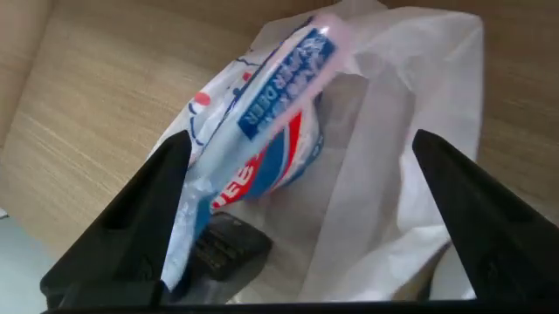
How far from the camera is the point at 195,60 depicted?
0.301 meters

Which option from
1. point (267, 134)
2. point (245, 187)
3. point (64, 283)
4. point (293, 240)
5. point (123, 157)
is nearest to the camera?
point (64, 283)

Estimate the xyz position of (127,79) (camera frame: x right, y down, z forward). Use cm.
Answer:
(-17.5, -8.5, 32.8)

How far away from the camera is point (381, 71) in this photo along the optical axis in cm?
19.3

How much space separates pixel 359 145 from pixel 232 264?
0.132 meters

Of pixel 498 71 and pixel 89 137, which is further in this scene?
pixel 89 137

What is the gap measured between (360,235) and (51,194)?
368 millimetres

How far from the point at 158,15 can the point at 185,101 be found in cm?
11.3

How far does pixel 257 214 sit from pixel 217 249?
6.3cm

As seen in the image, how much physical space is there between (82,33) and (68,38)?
24 millimetres

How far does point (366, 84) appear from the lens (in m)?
0.220

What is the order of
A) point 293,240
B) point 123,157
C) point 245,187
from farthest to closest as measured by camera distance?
1. point 123,157
2. point 293,240
3. point 245,187

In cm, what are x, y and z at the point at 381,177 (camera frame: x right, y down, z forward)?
(7.8, 1.9, 21.8)

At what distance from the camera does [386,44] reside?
17.6 cm

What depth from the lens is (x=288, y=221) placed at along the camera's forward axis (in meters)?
0.250

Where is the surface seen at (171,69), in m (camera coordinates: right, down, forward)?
(-0.118, -0.092, 0.310)

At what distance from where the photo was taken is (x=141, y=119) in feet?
1.037

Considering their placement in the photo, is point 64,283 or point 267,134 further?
point 267,134

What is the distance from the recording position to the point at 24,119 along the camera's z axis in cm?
37.8

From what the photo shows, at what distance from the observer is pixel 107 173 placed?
32.3cm

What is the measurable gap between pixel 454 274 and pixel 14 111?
1.812 ft

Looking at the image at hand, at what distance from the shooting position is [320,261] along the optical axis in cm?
23.4
